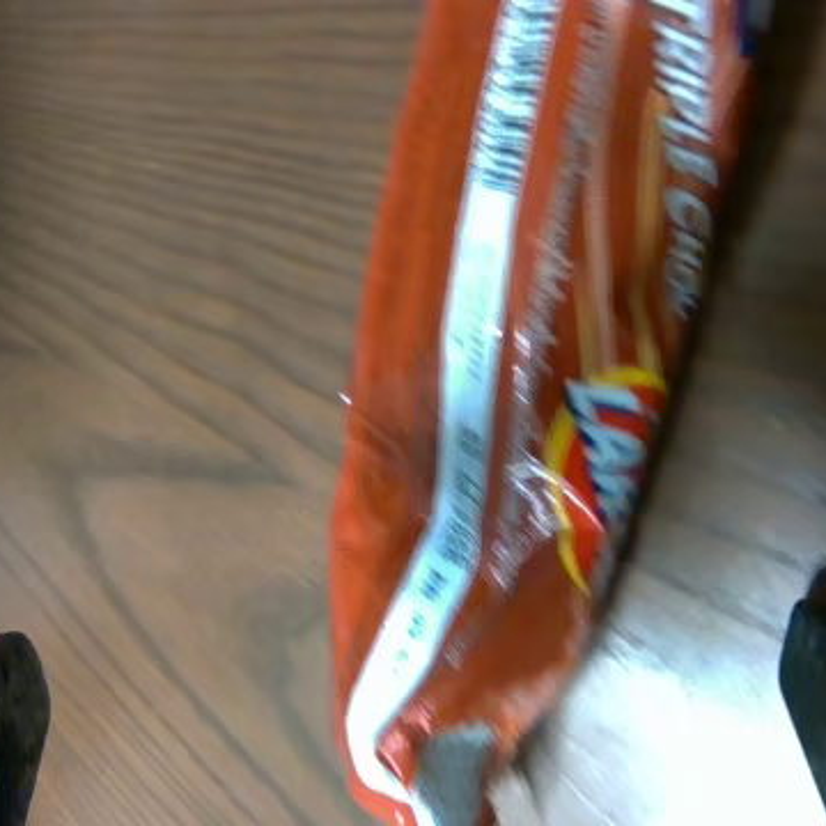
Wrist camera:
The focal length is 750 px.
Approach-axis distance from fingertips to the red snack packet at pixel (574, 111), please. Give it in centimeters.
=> 2.5 cm
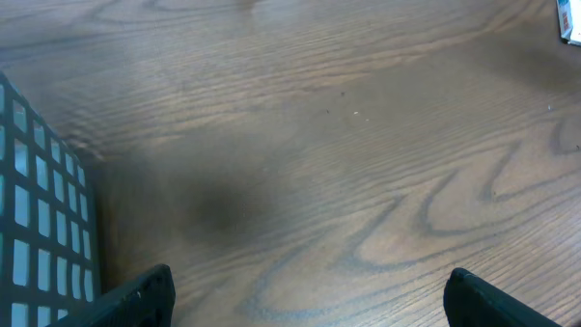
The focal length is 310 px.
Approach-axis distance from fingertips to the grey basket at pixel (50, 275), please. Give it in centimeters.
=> 8.1 cm
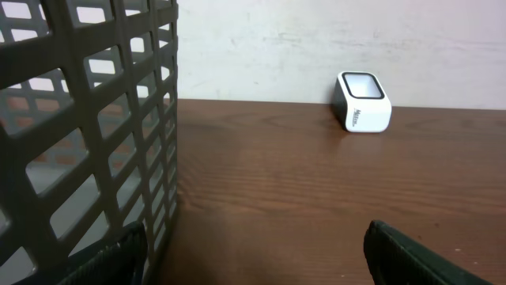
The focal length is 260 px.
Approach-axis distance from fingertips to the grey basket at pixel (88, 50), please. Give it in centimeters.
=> 3.2 cm
